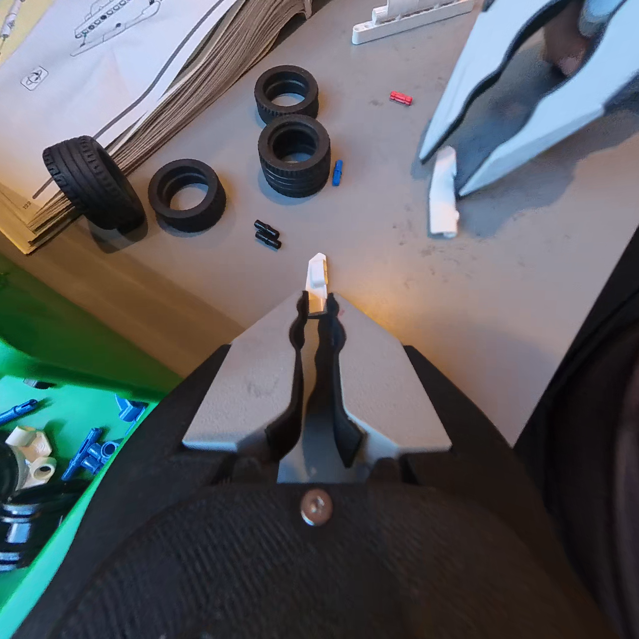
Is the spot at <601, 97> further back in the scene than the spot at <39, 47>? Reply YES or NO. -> NO
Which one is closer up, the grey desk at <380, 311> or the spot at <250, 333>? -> spot at <250, 333>
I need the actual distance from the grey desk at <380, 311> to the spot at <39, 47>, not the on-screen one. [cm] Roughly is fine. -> 28
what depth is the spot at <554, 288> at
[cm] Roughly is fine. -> 16
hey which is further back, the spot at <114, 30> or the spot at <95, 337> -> spot at <114, 30>
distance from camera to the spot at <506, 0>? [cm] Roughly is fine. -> 12
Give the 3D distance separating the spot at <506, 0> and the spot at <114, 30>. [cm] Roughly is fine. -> 22
